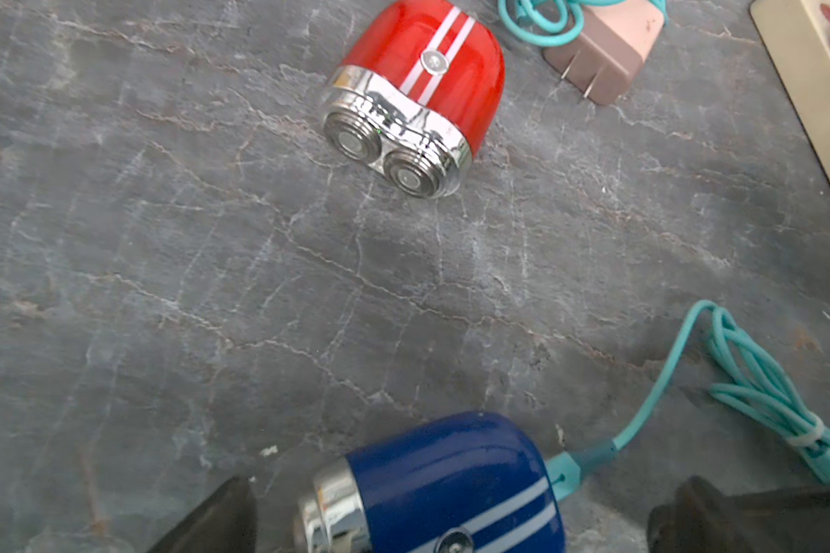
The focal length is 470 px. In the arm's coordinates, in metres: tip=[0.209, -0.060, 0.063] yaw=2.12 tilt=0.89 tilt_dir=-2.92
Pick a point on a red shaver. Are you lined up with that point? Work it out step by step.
Red shaver: at (418, 83)
Where the gripper would land if it went straight down: (424, 476)
Offset right in the picture ≈ -0.005 m
Offset up in the picture ≈ 0.111 m
Picture right, in the arm's axes = (cos(yaw), sin(yaw)) = (cos(2.12), sin(2.12)) = (-0.522, 0.853)
Picture up, in the arm's axes = (-sin(yaw), cos(yaw)) = (-0.853, -0.522)
Move = offset right * picture right + offset up * picture up = -0.005 * (-0.522, 0.853) + 0.111 * (-0.853, -0.522) = (-0.092, -0.062) m
Target = tip + move = (0.209, -0.060) + (-0.092, -0.062) = (0.117, -0.122) m
Length of the move = sqrt((-0.092)^2 + (-0.062)^2) = 0.111 m
Lined up (within 0.02 m)? 0.111 >= 0.02, so no
